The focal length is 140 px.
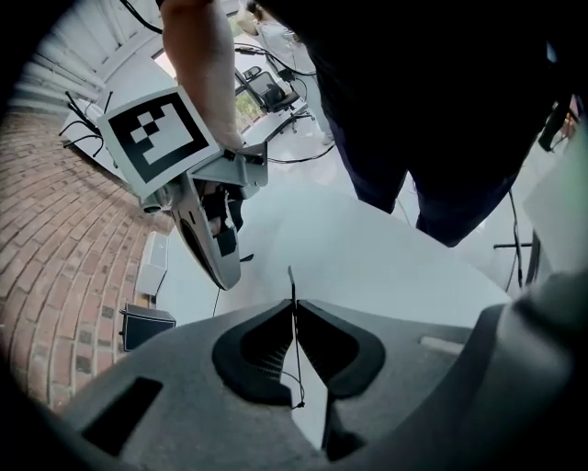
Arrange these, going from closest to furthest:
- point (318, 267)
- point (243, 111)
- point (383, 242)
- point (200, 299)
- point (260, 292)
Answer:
point (383, 242) → point (318, 267) → point (260, 292) → point (200, 299) → point (243, 111)

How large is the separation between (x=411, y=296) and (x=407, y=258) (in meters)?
0.03

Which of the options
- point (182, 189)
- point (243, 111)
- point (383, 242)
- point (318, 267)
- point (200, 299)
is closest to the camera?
point (182, 189)

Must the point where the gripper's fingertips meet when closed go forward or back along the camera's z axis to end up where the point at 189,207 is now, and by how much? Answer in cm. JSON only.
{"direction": "back", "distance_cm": 1.9}

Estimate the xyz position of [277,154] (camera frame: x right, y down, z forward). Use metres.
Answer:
(-0.230, -1.147, 1.884)

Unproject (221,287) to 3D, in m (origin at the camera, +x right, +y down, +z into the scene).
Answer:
(-0.082, 0.064, 0.143)

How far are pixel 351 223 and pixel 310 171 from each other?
143.4 cm

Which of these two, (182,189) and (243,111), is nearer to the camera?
(182,189)

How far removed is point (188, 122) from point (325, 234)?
0.512 ft

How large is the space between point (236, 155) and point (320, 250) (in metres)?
0.12

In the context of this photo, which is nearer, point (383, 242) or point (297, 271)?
point (383, 242)

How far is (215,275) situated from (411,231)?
0.654 ft

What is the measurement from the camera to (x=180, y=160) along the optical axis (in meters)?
0.07

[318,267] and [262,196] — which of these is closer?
[318,267]

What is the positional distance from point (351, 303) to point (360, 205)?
102 millimetres

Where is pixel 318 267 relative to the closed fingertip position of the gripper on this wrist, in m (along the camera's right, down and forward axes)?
(0.018, -0.016, 0.032)

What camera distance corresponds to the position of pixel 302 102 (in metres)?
2.23

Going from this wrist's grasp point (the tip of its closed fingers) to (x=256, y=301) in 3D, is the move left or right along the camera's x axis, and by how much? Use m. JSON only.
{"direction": "left", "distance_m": 0.054}

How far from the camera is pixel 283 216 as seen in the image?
0.20 metres

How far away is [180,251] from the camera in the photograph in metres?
0.36

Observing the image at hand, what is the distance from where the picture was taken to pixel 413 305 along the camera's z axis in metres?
0.09

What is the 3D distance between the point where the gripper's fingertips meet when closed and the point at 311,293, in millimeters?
27

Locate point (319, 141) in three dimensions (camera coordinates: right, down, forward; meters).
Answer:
(0.331, -1.170, 1.591)

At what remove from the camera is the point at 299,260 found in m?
0.16

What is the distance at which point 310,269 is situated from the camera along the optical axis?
14.5cm

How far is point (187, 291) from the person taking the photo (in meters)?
0.25

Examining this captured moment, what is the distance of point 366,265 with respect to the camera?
0.12 metres
